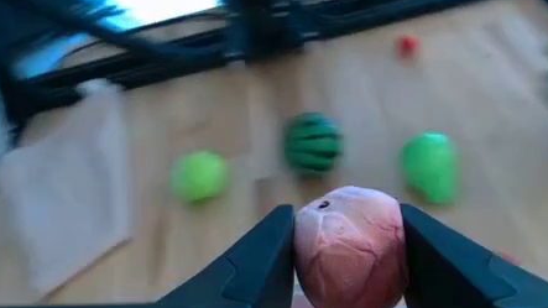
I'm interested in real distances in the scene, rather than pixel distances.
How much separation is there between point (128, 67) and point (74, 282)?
1.085 ft

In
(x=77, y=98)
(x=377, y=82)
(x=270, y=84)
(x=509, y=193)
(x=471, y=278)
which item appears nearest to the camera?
(x=471, y=278)

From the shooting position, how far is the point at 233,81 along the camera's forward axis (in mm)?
546

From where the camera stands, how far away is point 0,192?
49.5cm

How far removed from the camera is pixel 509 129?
37.6cm

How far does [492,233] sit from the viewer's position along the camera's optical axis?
12.30 inches

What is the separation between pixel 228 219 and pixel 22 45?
0.418 meters

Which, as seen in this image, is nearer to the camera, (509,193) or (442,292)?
(442,292)

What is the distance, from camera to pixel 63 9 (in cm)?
51.8

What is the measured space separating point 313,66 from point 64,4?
32.1cm

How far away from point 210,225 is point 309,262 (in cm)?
31.6

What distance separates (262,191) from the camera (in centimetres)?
40.6

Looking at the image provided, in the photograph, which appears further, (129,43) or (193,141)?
(129,43)

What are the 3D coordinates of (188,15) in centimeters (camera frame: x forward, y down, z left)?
(68.4, -23.1, 14.1)

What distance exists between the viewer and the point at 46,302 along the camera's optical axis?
0.385 m

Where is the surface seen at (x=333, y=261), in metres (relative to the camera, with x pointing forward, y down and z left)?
(0.086, 0.023, -0.013)

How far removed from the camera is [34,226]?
43.7cm

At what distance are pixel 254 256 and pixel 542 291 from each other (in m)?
0.048

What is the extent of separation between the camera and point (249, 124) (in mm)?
480

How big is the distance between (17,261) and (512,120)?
519mm

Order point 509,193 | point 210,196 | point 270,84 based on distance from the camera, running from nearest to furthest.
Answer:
point 509,193
point 210,196
point 270,84

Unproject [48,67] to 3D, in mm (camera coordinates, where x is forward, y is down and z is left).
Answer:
(645, -133, 342)

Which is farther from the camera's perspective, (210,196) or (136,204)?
(136,204)
